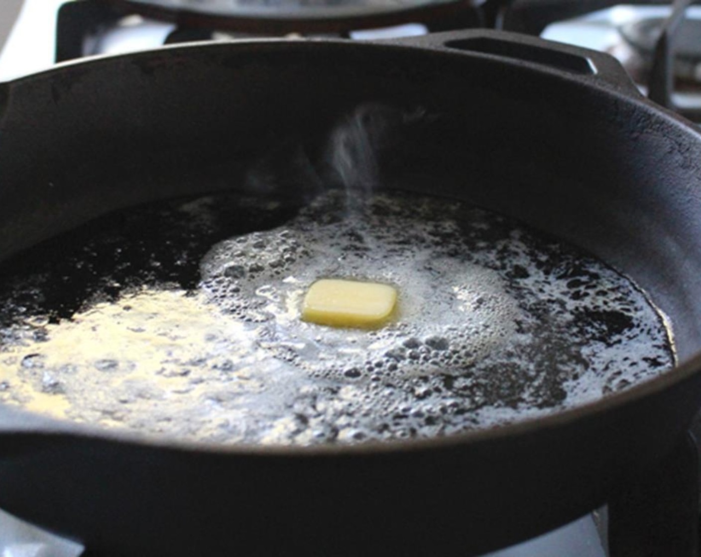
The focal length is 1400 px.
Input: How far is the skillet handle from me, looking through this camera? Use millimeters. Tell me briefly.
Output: About 674 millimeters from the camera.
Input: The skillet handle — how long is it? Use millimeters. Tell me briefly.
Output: Around 122 millimeters long.
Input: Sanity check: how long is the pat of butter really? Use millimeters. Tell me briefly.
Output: Around 38 millimeters, longest side.
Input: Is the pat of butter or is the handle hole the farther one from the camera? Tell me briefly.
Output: That's the handle hole.
